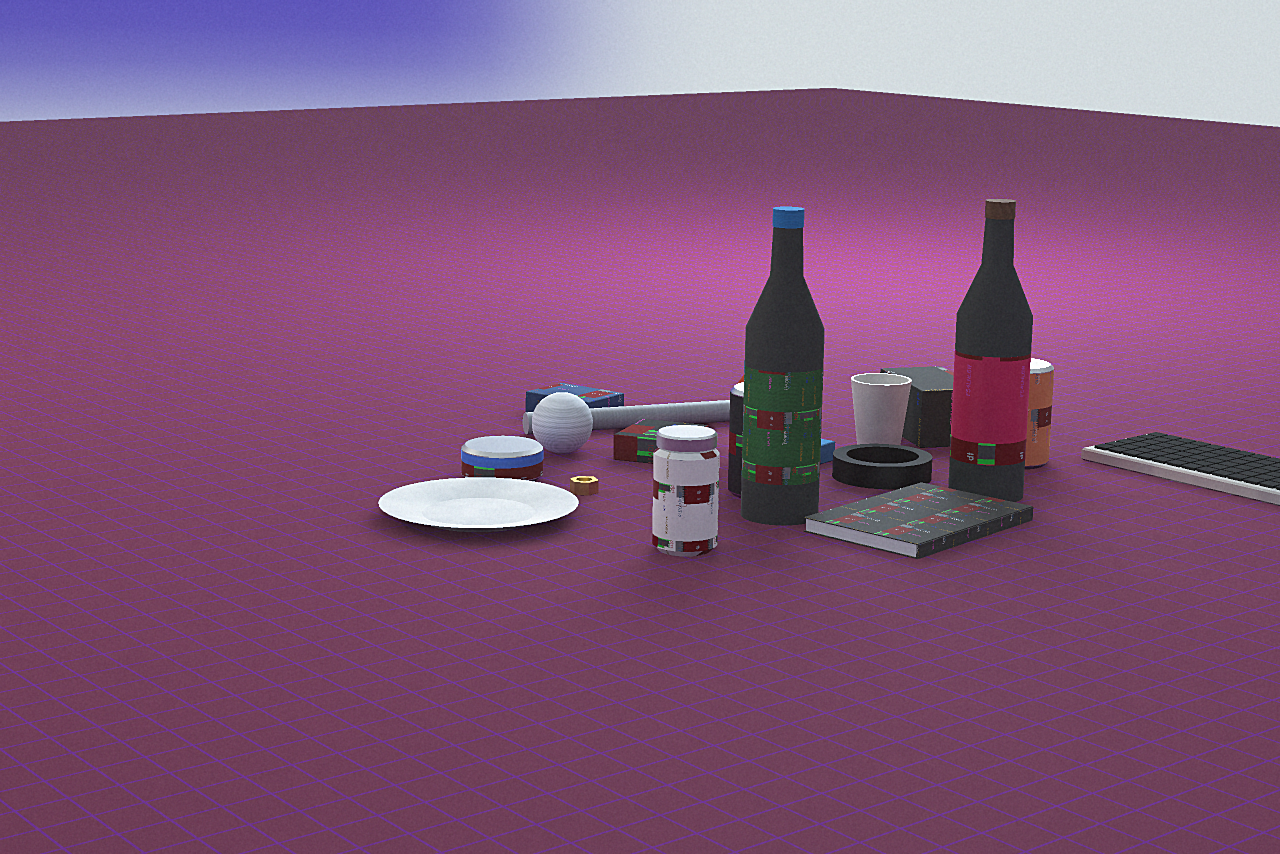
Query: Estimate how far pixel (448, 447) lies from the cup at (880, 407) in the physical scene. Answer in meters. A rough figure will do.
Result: About 0.5 m
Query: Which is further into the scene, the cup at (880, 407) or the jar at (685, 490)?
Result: The cup
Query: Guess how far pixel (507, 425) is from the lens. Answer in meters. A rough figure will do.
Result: About 2.5 m
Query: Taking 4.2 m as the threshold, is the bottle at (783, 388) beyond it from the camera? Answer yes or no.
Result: No
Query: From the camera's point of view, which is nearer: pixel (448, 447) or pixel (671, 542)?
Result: Pixel (671, 542)
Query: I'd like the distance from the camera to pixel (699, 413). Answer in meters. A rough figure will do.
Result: About 2.5 m
